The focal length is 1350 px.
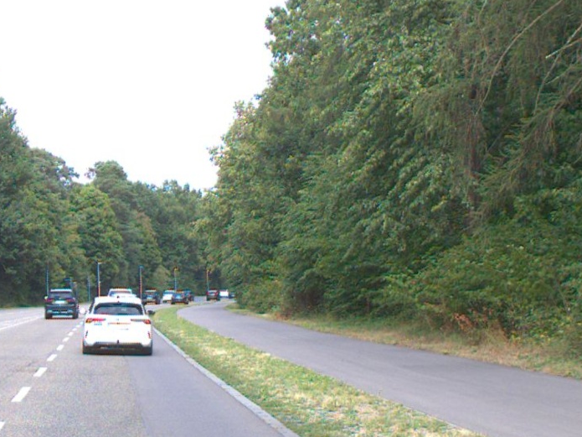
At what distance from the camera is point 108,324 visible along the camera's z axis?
32404 millimetres

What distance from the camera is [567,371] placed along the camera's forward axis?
2381cm

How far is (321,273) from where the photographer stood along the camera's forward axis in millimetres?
59986

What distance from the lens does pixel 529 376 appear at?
23539mm

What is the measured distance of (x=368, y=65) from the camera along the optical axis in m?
41.9

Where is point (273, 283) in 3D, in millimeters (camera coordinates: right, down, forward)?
(-1001, 3580, 77695)

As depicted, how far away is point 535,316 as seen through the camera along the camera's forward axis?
30.6m

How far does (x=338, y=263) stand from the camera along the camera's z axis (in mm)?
51204

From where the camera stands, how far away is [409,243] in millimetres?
41969

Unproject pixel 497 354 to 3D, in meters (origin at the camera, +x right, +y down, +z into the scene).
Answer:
(4.40, 2.79, 29.74)

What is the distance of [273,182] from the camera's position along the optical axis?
264 ft

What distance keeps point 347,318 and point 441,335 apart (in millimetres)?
15646

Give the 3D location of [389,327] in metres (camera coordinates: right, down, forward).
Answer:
(3.19, 3.39, 44.75)
